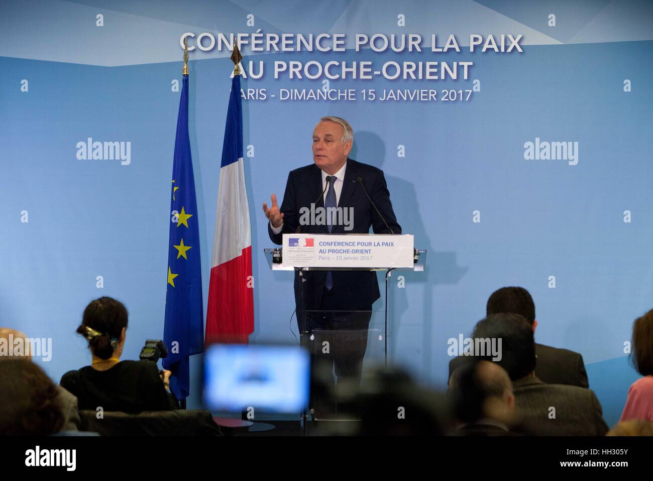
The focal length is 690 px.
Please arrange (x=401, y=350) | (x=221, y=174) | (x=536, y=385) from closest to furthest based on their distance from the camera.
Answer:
(x=536, y=385) → (x=401, y=350) → (x=221, y=174)

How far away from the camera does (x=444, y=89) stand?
5934 mm

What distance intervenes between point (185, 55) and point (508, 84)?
2737 millimetres

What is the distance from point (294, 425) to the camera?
3.98 m

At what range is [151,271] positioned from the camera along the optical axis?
19.5ft

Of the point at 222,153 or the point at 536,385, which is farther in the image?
the point at 222,153

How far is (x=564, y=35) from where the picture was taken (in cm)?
592

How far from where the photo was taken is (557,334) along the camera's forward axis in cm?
584

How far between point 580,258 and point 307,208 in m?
2.41

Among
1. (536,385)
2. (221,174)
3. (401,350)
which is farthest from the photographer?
(221,174)

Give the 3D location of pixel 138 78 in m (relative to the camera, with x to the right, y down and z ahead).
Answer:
(-1.63, -1.41, 5.99)

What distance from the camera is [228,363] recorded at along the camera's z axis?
4.77 meters

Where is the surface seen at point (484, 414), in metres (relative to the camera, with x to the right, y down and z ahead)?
(0.62, 0.69, 2.72)

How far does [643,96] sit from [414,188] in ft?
6.91

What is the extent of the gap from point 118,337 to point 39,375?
0.73m

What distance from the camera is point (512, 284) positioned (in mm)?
5855

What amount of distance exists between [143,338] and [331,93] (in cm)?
265

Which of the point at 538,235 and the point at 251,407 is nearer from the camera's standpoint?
the point at 251,407

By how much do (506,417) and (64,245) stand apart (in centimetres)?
435

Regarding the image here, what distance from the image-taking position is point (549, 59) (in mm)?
5910

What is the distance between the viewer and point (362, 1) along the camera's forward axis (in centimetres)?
593

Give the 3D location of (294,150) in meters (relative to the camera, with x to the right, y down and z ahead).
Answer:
(-0.28, -0.77, 5.95)
